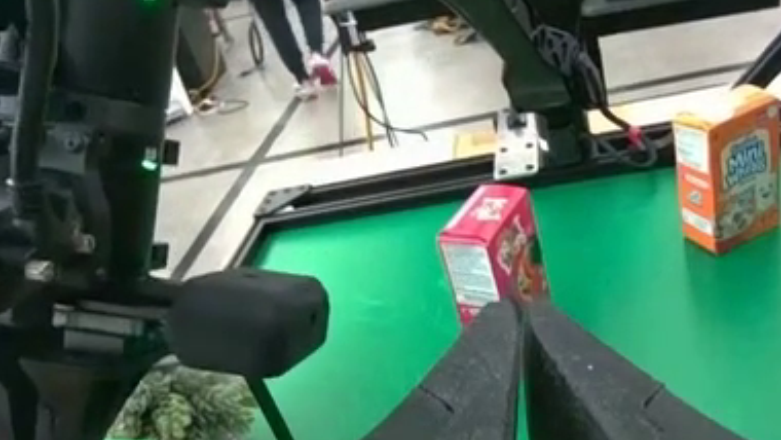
Based on the image, is the orange box seen at (728,134) more than 4 inches across? (yes/no)
no
From the camera's view, to reach the orange box seen at (728,134), which way must the red box seen at (490,249) travel horizontally?
right
In the image, does the orange box seen at (728,134) appear up or down from the red box seen at (490,249)?
up
